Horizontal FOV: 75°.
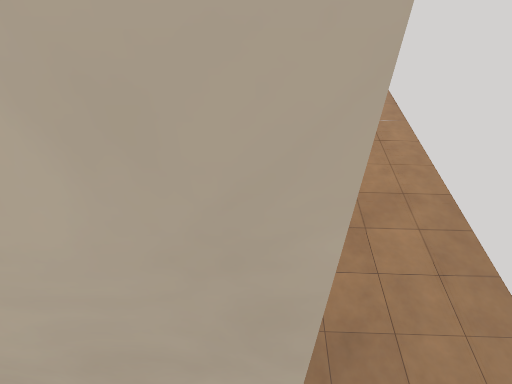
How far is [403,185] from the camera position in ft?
7.053

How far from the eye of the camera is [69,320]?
0.474 m

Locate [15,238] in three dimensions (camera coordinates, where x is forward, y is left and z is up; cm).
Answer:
(35.4, 25.4, -4.9)

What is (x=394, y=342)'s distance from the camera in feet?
4.597

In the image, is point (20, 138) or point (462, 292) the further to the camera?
point (462, 292)

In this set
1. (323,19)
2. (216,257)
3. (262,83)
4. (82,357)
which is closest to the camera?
(323,19)

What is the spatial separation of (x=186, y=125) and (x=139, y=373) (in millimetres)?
538

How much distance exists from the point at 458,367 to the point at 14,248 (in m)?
1.574

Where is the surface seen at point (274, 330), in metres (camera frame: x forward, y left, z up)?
(0.477, -0.026, -0.197)

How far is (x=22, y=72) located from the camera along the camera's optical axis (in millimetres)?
231

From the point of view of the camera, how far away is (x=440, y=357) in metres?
1.358

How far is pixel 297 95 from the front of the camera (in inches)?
9.31

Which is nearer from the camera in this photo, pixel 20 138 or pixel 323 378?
pixel 20 138

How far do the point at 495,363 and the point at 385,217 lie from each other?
832mm

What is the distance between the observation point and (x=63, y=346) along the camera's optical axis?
0.535 m

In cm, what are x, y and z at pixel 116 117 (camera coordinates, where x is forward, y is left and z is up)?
(25.3, 10.5, 5.6)

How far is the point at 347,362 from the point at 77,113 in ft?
4.627

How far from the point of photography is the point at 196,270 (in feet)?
1.258

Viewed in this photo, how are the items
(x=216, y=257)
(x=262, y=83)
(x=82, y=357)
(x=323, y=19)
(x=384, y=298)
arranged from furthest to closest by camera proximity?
(x=384, y=298) → (x=82, y=357) → (x=216, y=257) → (x=262, y=83) → (x=323, y=19)

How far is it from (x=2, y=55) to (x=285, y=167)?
21.4cm

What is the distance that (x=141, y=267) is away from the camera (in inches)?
15.06

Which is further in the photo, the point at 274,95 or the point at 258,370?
the point at 258,370

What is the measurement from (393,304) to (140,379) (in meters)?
1.250
